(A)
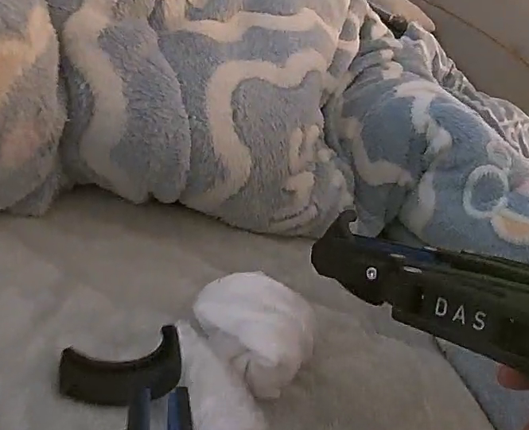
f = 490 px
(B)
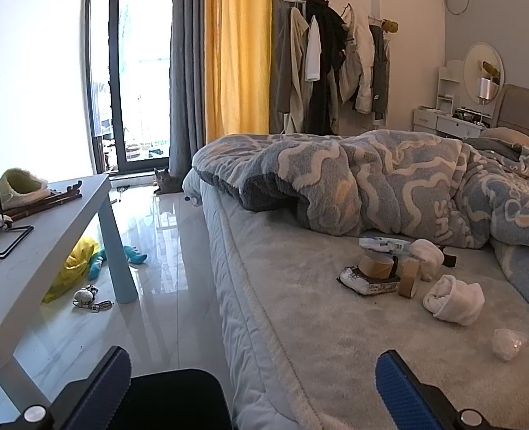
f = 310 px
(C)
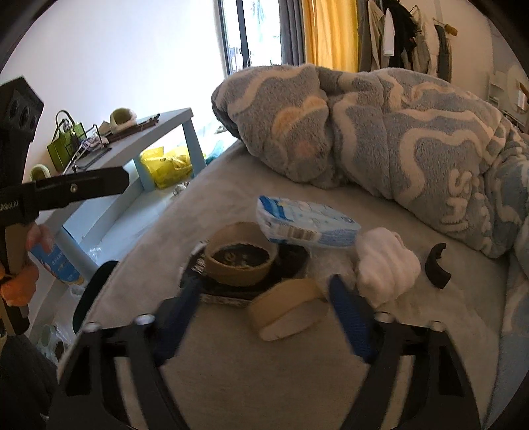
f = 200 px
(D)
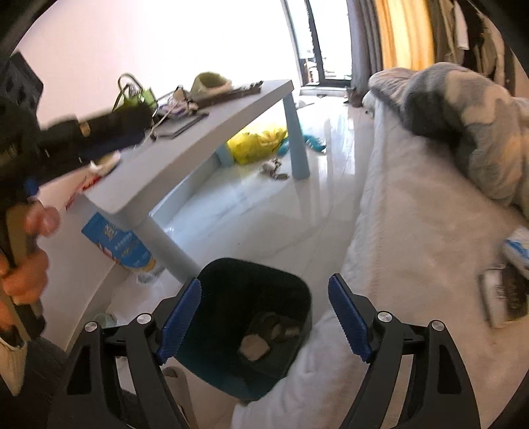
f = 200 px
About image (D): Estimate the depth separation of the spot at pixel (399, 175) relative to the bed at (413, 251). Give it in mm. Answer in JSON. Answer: {"estimate_mm": 74}
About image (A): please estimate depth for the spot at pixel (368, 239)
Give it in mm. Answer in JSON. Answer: {"estimate_mm": 236}
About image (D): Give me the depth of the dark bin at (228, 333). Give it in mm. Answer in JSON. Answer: {"estimate_mm": 470}
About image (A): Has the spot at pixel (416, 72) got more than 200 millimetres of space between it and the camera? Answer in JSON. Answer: {"estimate": true}
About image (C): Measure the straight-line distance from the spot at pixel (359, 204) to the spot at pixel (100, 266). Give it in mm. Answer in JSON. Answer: {"estimate_mm": 562}
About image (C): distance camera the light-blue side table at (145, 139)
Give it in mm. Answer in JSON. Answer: {"estimate_mm": 530}
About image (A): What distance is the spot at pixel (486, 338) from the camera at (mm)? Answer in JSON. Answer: {"estimate_mm": 137}
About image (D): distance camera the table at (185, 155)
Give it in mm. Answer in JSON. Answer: {"estimate_mm": 346}
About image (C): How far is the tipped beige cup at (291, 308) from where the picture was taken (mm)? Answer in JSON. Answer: {"estimate_mm": 100}
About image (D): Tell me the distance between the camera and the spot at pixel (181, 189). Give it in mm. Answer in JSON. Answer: {"estimate_mm": 965}
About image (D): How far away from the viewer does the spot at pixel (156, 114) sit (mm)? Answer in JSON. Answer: {"estimate_mm": 536}
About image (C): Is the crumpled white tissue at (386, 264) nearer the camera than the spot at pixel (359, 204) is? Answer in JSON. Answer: {"estimate": true}
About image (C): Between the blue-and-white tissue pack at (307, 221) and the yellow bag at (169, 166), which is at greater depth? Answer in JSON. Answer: {"estimate": "yellow bag"}
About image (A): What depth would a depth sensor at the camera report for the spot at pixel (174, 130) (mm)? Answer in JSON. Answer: {"estimate_mm": 262}
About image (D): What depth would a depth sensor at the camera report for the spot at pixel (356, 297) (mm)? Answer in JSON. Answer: {"estimate_mm": 85}
